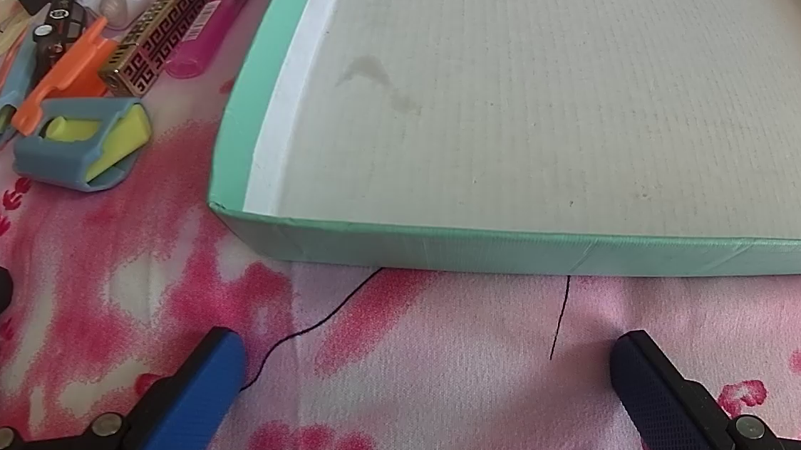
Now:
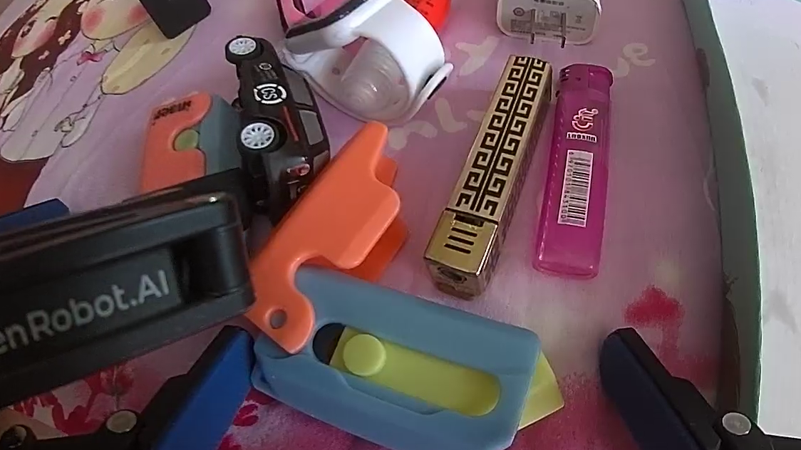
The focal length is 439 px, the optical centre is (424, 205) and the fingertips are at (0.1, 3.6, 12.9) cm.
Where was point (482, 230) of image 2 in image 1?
[127, 50]
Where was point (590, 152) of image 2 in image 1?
[220, 0]
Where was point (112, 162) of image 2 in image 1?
out of view
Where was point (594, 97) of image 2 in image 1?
out of view
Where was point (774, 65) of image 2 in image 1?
out of view
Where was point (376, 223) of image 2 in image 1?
[80, 63]
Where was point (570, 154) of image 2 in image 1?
[207, 4]
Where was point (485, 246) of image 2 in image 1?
[126, 57]
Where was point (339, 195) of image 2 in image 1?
[71, 56]
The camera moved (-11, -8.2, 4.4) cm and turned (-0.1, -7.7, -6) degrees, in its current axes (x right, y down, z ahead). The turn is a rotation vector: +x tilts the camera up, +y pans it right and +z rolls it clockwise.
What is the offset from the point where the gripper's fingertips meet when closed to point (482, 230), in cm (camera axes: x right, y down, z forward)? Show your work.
Match in image 1: (127, 50)
Lens distortion: too large to triangulate
Depth by eye ≈ 11.3 cm
Right of the camera = (x − centre x) × depth / focal length = (482 − 424) × 11.3 / 439 = 1.5 cm
Down from the camera = (y − centre y) × depth / focal length = (230 − 205) × 11.3 / 439 = 0.6 cm
From the fingertips = (right, down, depth) − fingertips = (1.5, 0.6, 11.3) − (0.1, 3.6, 12.9) = (1.4, -3.0, -1.6) cm
Between the fingers? no
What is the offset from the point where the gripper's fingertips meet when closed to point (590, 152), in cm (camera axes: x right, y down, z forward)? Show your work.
Match in image 1: (220, 0)
Lens distortion: too large to triangulate
Depth by eye ≈ 13.0 cm
Right of the camera ≈ 5.2 cm
Down from the camera ≈ -1.6 cm
From the fingertips = (right, down, depth) − fingertips = (5.2, -1.6, 13.0) − (0.1, 3.6, 12.9) = (5.1, -5.2, 0.1) cm
Between the fingers? no
